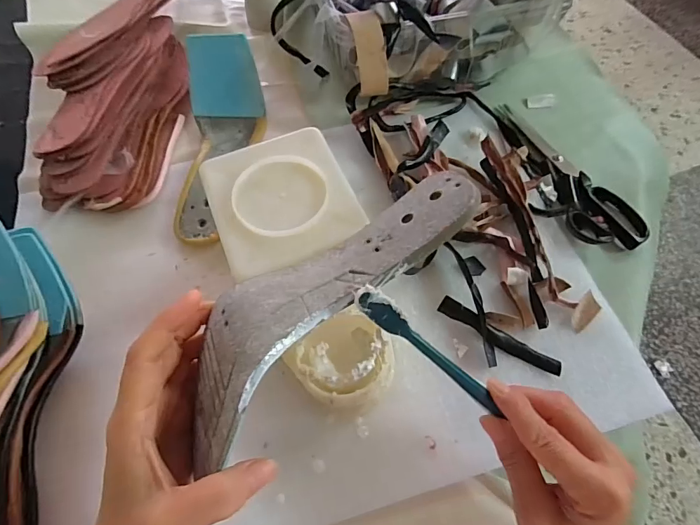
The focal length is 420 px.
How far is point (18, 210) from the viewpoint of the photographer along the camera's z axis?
0.426 metres

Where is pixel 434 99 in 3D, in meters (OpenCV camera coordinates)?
(0.104, -0.198, 0.506)

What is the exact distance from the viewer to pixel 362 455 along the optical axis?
0.320 meters

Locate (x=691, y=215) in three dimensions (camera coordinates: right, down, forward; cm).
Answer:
(101.5, -13.9, 121.7)

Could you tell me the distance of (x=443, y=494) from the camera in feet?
1.024

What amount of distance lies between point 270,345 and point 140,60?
43.9 cm

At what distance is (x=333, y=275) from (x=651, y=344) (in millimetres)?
1125

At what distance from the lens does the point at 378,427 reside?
12.82 inches

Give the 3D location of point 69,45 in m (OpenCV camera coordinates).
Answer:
(-0.308, -0.239, 0.470)

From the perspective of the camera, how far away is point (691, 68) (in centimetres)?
154.4

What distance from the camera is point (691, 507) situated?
877 millimetres

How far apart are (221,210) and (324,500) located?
22.3 centimetres

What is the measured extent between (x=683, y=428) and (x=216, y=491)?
1.154 m

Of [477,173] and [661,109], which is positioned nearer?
[477,173]

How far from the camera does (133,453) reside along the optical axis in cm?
20.5

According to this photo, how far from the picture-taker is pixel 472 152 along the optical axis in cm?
44.8

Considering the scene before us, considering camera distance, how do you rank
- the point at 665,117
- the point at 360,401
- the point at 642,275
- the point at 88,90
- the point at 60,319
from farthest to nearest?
the point at 665,117 → the point at 88,90 → the point at 642,275 → the point at 60,319 → the point at 360,401

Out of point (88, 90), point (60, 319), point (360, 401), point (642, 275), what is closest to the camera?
point (360, 401)

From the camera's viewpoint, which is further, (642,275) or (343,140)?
(343,140)

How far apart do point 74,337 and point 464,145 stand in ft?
1.354

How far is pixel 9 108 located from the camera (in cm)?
52.2

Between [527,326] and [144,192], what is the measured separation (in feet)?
1.274
